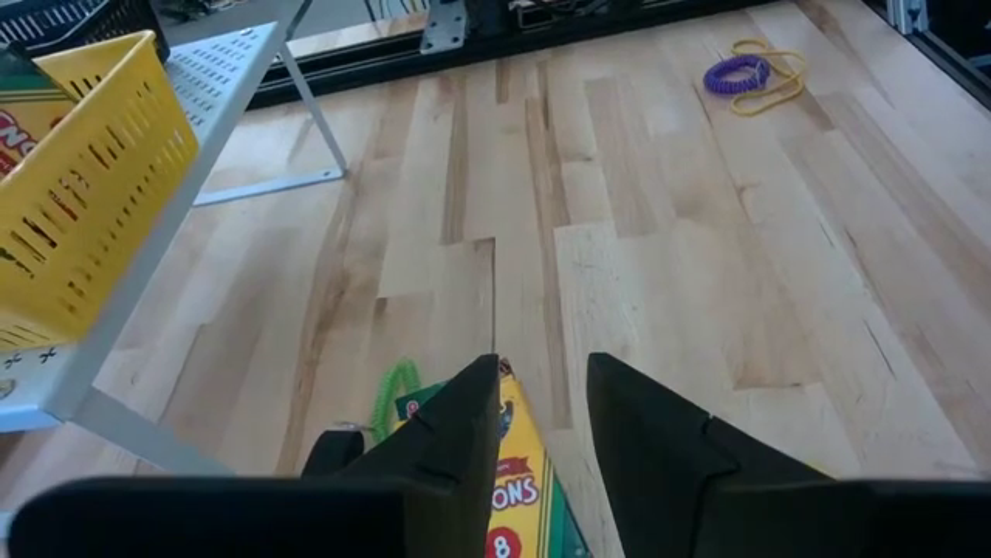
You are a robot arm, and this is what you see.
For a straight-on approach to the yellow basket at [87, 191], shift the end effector 0.18 m to the left and 0.02 m up.
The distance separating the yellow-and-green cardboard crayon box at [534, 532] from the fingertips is 0.16 m.
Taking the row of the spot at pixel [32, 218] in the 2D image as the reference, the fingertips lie below it.
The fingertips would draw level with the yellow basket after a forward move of 0.10 m.
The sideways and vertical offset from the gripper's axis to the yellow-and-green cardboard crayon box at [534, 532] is 0.01 m to the right and 0.13 m down.
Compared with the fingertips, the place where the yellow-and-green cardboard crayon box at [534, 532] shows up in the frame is lower.
